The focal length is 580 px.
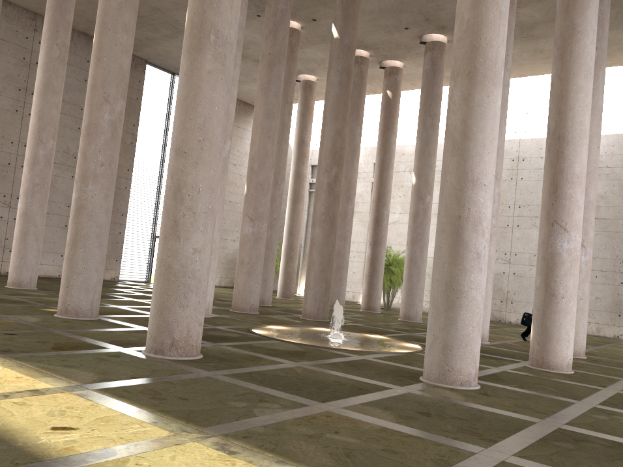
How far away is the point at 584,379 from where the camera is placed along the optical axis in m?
10.5

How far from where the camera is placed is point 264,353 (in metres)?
9.63

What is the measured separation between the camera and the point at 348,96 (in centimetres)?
1746

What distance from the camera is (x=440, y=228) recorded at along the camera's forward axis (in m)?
8.68

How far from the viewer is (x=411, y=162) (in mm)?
28948

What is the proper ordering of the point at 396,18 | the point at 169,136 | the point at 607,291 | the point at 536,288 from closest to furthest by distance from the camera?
the point at 536,288
the point at 396,18
the point at 607,291
the point at 169,136

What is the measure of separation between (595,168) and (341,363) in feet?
30.1

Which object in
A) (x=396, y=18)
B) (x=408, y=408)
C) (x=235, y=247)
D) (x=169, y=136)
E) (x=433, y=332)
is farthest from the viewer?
(x=235, y=247)

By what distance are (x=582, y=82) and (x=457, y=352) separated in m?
6.56

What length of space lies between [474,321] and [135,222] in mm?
22124

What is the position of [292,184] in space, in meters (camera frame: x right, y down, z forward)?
(-0.86, -2.27, 26.84)

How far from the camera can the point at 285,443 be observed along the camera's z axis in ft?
15.8

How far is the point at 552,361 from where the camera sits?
36.5 ft

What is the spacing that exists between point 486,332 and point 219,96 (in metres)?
10.3

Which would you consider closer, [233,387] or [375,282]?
[233,387]

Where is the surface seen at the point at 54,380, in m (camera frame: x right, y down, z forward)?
(-2.75, 1.57, 6.19)

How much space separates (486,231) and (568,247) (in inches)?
145

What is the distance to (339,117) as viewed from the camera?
17260 millimetres

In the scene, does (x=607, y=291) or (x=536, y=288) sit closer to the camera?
(x=536, y=288)

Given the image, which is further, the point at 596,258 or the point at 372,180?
the point at 372,180

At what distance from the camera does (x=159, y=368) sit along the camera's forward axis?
7.41 m

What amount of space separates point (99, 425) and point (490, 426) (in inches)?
156

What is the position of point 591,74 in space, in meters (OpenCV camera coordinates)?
(5.61, -3.19, 11.56)
